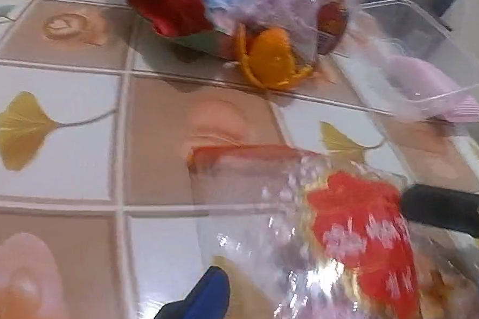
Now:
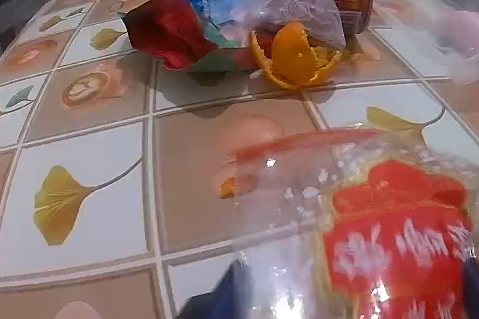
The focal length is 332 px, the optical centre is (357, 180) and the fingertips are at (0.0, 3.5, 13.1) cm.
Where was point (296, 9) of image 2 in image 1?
[283, 16]
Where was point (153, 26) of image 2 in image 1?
out of view
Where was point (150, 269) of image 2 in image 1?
[109, 216]
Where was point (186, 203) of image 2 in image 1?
[152, 163]
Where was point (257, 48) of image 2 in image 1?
[241, 41]
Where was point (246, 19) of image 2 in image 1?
[235, 11]
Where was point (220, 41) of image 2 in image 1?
[214, 24]
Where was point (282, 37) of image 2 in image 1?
[266, 38]
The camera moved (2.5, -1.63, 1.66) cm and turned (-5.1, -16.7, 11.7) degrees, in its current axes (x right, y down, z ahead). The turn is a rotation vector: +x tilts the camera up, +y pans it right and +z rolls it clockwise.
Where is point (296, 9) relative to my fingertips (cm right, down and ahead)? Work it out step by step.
Match in image 1: (283, 16)
Lens distortion: too large to triangulate
Depth by eye: about 19.7 cm
Right of the camera: about -4.1 cm
Down from the camera: about -11.4 cm
Offset = (right, down, depth) - fingertips = (-4.1, -11.4, 19.7) - (0.0, 3.5, 13.1) = (-4.1, -14.9, 6.6) cm
Between the fingers? no
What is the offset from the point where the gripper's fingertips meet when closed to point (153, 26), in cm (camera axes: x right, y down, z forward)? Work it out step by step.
Match in image 1: out of view, so can't triangulate
Depth by eye: about 17.6 cm
Right of the camera: about -13.9 cm
Down from the camera: about -10.5 cm
Offset = (right, down, depth) - fingertips = (-13.9, -10.5, 17.6) - (0.0, 3.5, 13.1) = (-13.9, -14.0, 4.5) cm
Between the fingers? no
